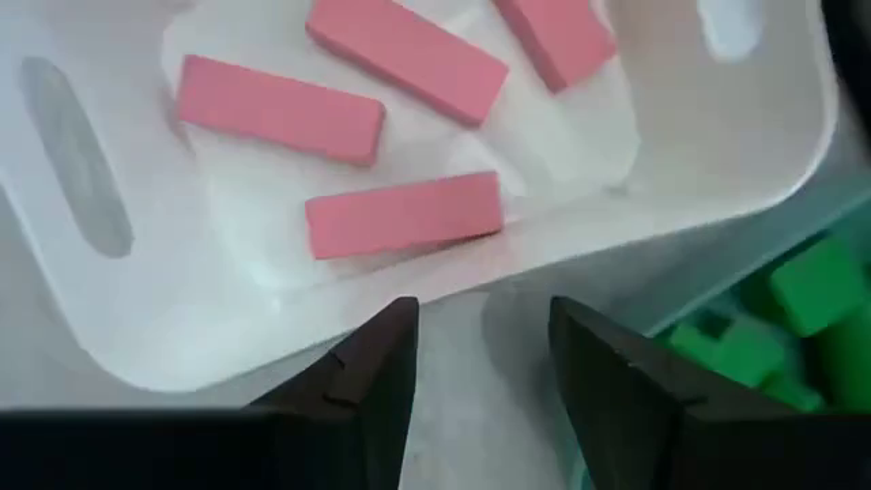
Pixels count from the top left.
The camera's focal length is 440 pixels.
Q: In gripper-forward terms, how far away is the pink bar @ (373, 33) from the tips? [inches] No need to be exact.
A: 4 inches or so.
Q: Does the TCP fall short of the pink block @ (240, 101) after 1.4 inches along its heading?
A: yes
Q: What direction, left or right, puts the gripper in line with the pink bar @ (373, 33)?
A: I'd say left.
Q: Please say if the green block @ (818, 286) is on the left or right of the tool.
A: That's right.
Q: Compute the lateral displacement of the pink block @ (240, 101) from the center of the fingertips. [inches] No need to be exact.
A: It comes to 3 inches left.
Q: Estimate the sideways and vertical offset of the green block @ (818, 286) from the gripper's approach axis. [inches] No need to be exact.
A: The gripper should go 6 inches right and 1 inch down.
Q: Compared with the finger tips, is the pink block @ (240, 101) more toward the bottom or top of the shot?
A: The pink block @ (240, 101) is nearer the top of the shot than the finger tips.
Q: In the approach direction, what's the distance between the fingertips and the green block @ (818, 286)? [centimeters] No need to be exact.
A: 7 centimeters or so.
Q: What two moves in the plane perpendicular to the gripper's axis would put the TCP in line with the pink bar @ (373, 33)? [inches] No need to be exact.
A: In the end effector's frame, pointing the fingers straight at the pink bar @ (373, 33) calls for a shift of 1 inch left and 3 inches up.
